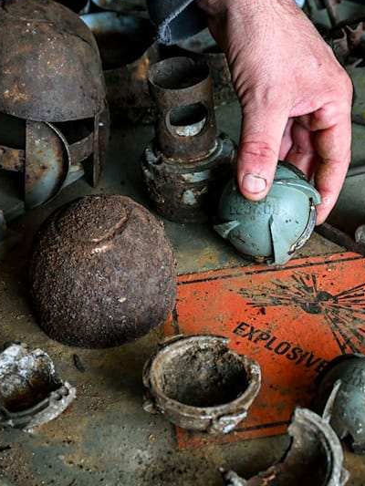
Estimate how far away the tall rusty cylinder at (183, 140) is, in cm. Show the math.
Endpoints: (192, 58), (181, 223)
Actual span ≈ 10.7 cm
Span in pixels = √((192 − 181)² + (223 − 58)²) = 165 px
Focal length ≈ 870 px
Depth = focal length × actual span / span in pixels = 870 × 10.7 / 165 = 56.4 cm
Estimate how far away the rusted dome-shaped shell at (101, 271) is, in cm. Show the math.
Endpoints: (101, 193), (101, 349)
Actual span ≈ 8.6 cm
Span in pixels = 349 − 193 = 156 px
Depth = focal length × actual span / span in pixels = 870 × 8.6 / 156 = 48.0 cm
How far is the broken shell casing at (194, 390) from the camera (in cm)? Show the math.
Endpoints: (142, 382), (261, 382)
Actual span ≈ 6.3 cm
Span in pixels = 261 − 142 = 119 px
Depth = focal length × actual span / span in pixels = 870 × 6.3 / 119 = 46.1 cm
